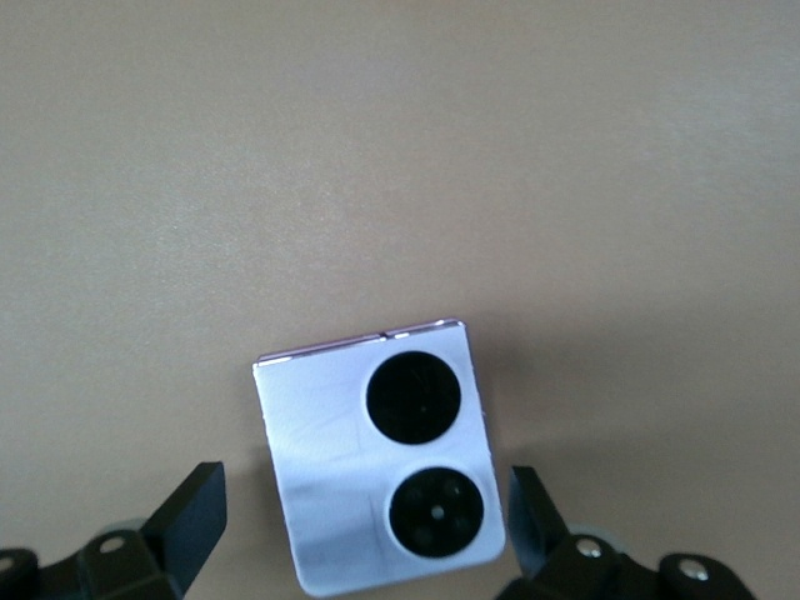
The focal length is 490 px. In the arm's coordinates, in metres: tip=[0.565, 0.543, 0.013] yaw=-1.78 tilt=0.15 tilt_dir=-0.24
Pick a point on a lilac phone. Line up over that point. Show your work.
Lilac phone: at (381, 469)
Going straight down, the gripper lands at: (371, 478)
Gap right in the image ~ 0.004 m
Gap up in the image ~ 0.004 m
Image right, in the arm's axes = (cos(yaw), sin(yaw)) = (cos(-1.78), sin(-1.78)) = (-0.208, -0.978)
Image up, in the arm's axes = (-sin(yaw), cos(yaw)) = (0.978, -0.208)
Move = gap right * image right + gap up * image up = 0.004 * (-0.208, -0.978) + 0.004 * (0.978, -0.208) = (0.003, -0.005) m
Target = tip + move = (0.565, 0.543) + (0.003, -0.005) = (0.568, 0.538) m
Length of the move = sqrt(0.003**2 + (-0.005)**2) = 0.006 m
Already lined up (within 0.02 m)? 0.006 < 0.02, so yes
